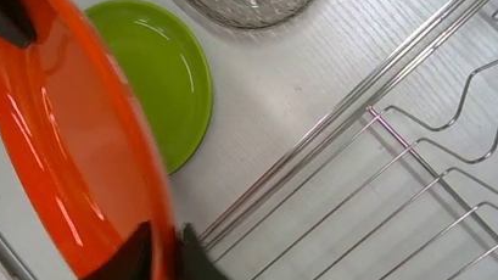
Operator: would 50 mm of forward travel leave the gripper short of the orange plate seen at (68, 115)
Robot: yes
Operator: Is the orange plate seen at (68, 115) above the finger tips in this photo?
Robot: yes
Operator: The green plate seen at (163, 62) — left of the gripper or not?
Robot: yes
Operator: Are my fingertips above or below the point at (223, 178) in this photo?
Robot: below
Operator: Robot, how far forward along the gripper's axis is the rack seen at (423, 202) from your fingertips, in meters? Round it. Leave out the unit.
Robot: 0.13
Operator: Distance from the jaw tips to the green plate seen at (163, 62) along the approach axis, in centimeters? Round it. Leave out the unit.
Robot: 24
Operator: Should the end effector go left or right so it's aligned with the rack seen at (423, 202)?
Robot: right
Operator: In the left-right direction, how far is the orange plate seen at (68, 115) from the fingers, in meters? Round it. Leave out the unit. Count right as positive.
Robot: -0.04
